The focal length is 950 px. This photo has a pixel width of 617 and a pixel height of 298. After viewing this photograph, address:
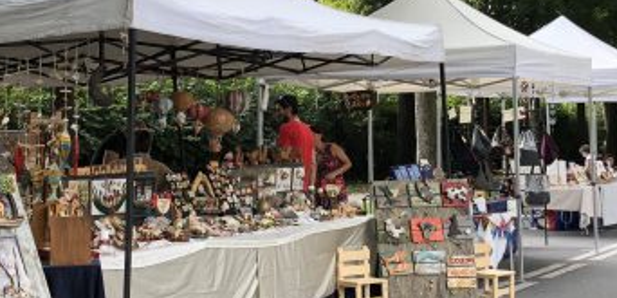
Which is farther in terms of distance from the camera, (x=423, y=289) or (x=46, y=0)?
(x=423, y=289)

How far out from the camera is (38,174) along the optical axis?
6096mm

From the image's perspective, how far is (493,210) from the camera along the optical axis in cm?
995

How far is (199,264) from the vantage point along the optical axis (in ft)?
22.1

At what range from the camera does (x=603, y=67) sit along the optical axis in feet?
44.4

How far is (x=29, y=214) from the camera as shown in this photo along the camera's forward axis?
19.2ft

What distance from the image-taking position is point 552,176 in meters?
14.6

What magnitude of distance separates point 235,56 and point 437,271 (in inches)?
107

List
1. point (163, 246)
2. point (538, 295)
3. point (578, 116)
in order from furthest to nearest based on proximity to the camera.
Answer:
point (578, 116) > point (538, 295) > point (163, 246)

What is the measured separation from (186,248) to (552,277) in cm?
543

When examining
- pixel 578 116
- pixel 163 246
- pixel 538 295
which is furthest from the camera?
pixel 578 116

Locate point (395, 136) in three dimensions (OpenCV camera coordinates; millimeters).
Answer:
(2263, -326, 24514)

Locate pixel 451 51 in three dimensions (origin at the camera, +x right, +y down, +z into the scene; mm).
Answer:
(1523, -1034, 10022)

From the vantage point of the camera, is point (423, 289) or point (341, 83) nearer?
point (423, 289)

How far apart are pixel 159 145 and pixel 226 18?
36.6 ft

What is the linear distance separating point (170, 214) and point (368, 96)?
288 inches

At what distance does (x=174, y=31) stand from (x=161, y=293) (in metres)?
1.82

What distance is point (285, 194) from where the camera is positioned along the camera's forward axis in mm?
8754

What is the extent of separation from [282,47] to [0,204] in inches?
90.2

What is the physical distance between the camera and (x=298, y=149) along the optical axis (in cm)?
967

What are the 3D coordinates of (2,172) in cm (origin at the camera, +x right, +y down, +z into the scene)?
(-197, 15, 624)

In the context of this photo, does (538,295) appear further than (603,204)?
No

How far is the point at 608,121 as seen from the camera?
24.6 meters
